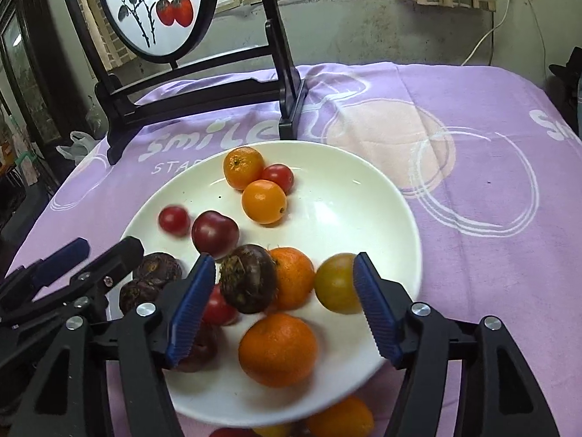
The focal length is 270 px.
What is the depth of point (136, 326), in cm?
6.4
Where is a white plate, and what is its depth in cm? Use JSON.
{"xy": [344, 206], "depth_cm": 22.7}
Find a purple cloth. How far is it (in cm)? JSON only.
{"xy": [463, 119], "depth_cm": 26.8}
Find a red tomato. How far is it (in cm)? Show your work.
Pixel: (277, 173)
Endpoints: (265, 167), (293, 184)
Span in the image = √((293 - 265)² + (184 - 167)²) = 33 px
True span ≈ 3.0 cm
Depth = focal length · true span / span in the image = 270 · 3.0 / 33 = 24.5 cm
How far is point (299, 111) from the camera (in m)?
0.359
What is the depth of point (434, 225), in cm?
19.5
